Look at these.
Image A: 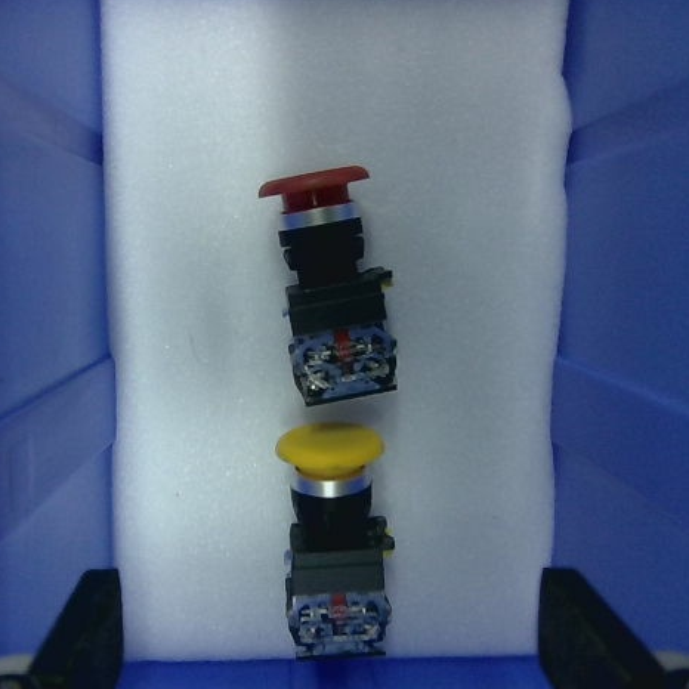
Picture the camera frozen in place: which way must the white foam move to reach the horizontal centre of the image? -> Right
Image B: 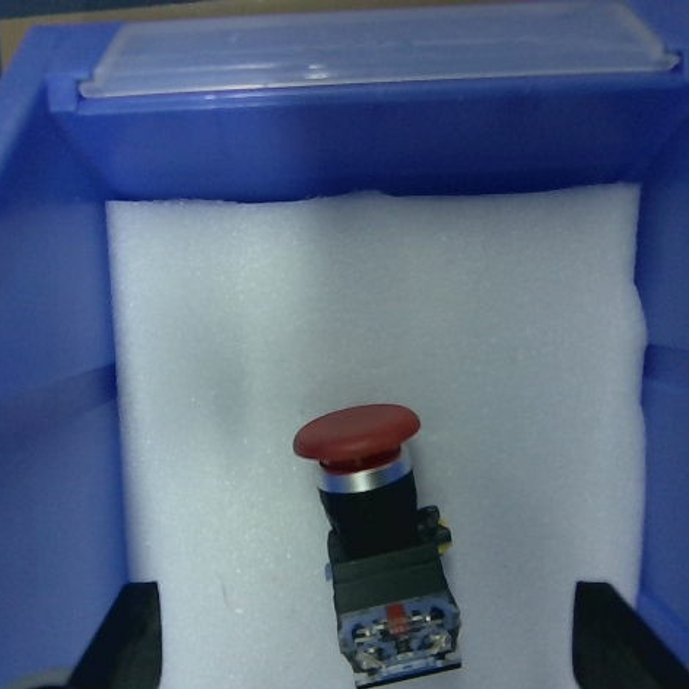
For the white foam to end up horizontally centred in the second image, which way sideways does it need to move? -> Left
